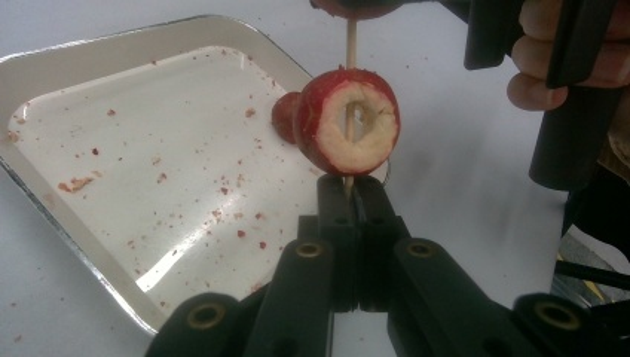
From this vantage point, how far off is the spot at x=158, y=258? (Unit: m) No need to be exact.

The spot at x=158, y=258 has a depth from the camera of 0.13 m.

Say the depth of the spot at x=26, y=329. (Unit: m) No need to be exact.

The depth of the spot at x=26, y=329 is 0.10 m.

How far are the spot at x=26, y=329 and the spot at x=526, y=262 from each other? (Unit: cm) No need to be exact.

Going straight from the spot at x=26, y=329 to the spot at x=526, y=262 covers 26 cm.

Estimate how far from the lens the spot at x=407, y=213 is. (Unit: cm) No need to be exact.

From where the picture was taken, the spot at x=407, y=213 is about 20 cm away.

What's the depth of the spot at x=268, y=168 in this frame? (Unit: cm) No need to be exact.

The estimated depth of the spot at x=268, y=168 from the camera is 17 cm.

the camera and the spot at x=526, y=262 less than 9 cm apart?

No

